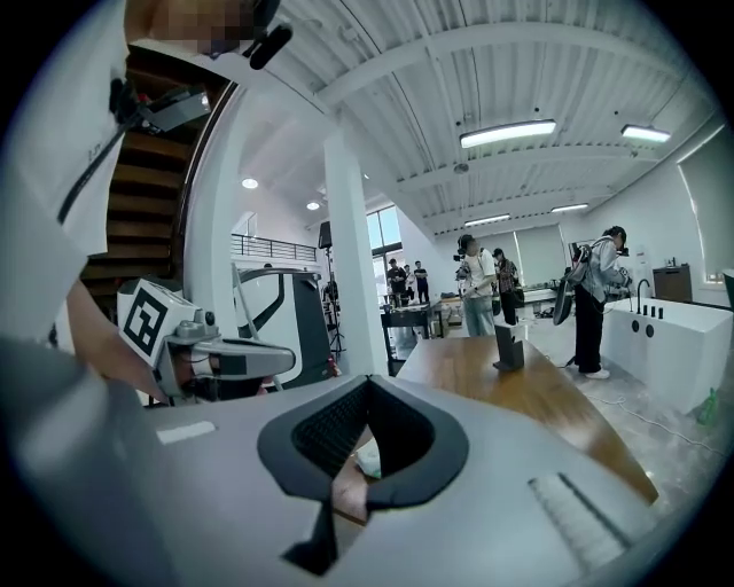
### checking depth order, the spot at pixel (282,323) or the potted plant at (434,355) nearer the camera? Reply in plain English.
I can't answer that: there isn't a potted plant in the photo.

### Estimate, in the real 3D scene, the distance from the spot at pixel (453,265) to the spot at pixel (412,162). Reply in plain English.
About 11.3 feet.

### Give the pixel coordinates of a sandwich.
This photo doesn't show any sandwich.

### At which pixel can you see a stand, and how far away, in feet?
(509,344), 1.6 feet

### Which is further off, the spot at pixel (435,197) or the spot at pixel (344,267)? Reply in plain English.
Looks like the spot at pixel (435,197).

